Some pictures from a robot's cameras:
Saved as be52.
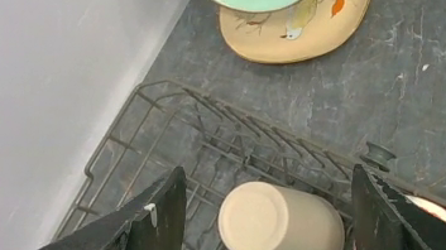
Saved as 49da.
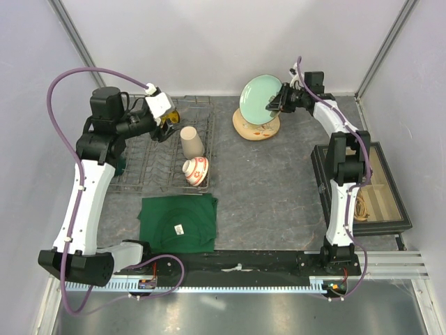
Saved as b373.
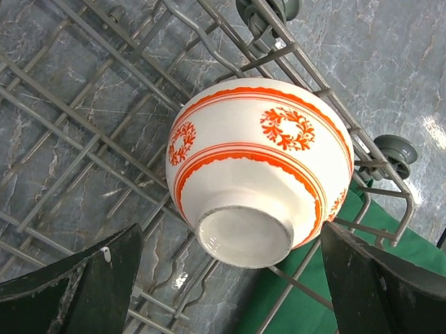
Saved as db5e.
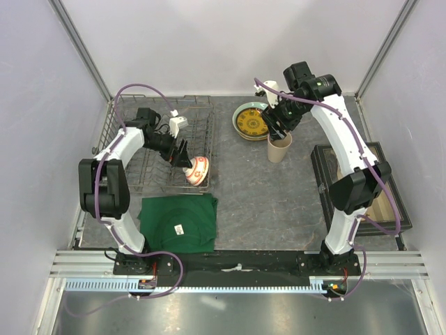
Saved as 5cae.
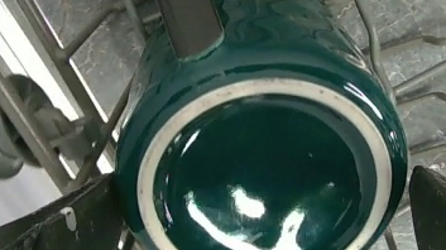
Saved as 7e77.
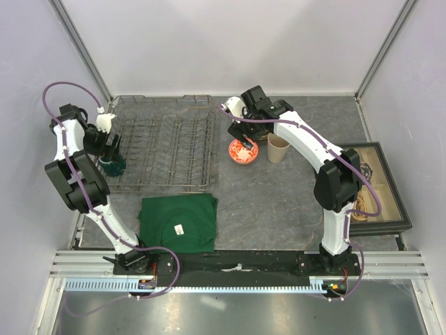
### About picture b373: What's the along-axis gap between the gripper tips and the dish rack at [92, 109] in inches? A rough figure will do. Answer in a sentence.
Measured along the approach axis, the fingertips are short of the dish rack at [92, 109] by 3 inches.

